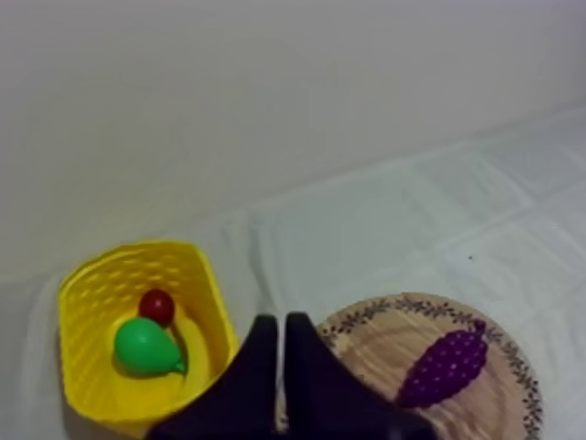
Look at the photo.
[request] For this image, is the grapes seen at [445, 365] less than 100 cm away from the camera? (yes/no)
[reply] Yes
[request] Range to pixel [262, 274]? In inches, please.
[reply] About 26.0 in
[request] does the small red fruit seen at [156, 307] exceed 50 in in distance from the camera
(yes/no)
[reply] No
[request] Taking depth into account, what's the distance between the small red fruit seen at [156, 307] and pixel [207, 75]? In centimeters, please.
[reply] About 31.7 cm
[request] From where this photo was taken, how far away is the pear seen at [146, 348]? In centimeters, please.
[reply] About 50.3 cm
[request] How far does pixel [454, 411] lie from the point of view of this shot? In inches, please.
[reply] About 18.7 in
